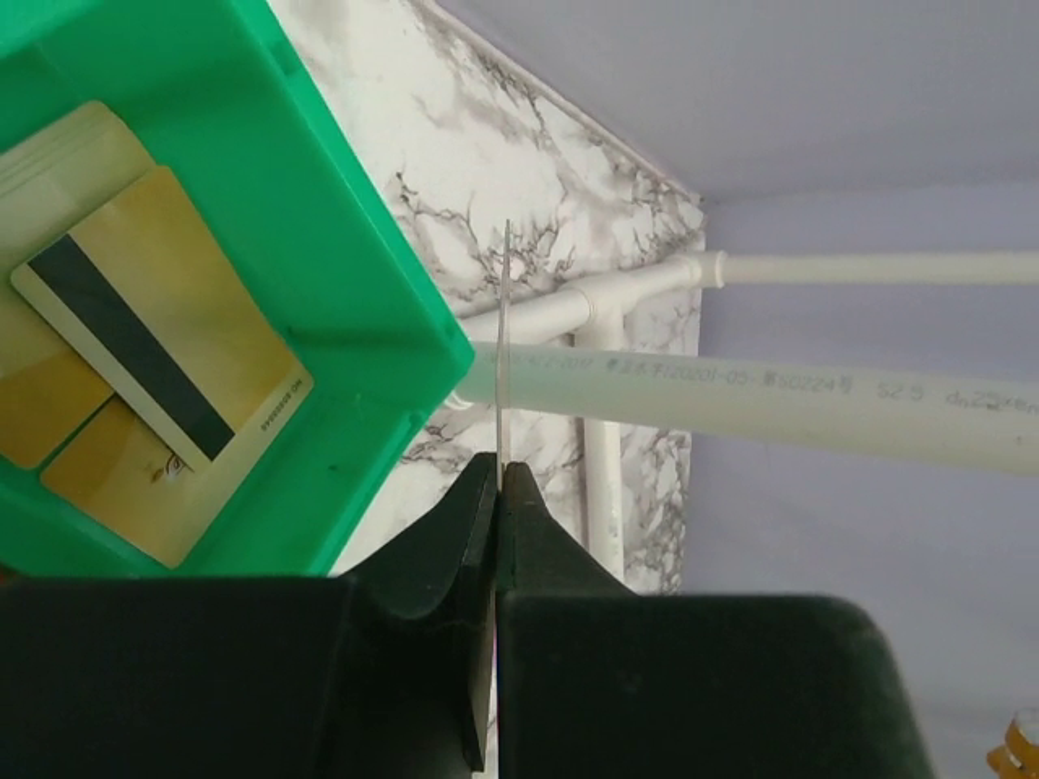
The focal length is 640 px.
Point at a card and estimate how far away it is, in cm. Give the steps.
Location: (138, 288)
Endpoints: (85, 219), (241, 430)
Apparent size = sqrt((241 - 85)**2 + (430 - 219)**2) = 262 px
Actual size ~ 8.1 cm
Distance = focal length * actual size / apparent size = 640 * 8.1 / 262 = 19.8 cm
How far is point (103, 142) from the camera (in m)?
0.18
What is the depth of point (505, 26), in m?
0.34
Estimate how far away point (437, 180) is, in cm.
31.4
